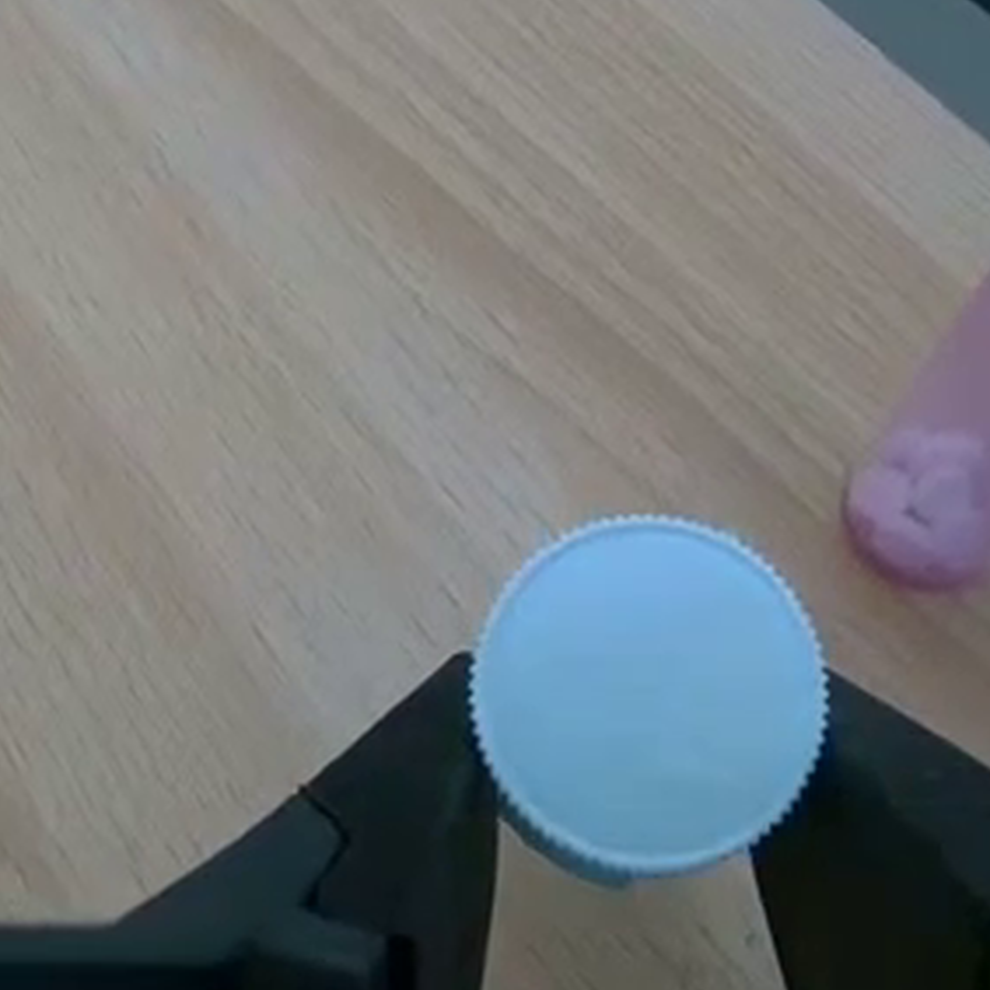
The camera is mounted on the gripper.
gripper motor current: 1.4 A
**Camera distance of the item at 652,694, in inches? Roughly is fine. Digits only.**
3

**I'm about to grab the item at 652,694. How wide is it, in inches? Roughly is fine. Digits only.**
1

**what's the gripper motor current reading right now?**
1.4 A

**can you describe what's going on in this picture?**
a black gripper has a round, light blue cap-like object with a ridged rim between its two fingers, above a light wood-grain surface. a pink object with a rounded, lumpy end pokes in from the right, and there's a grayish area in the top right corner.

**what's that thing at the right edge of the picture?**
a pink object with a rounded, lumpy end

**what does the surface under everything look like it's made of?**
wood, or something with a wood-grain finish

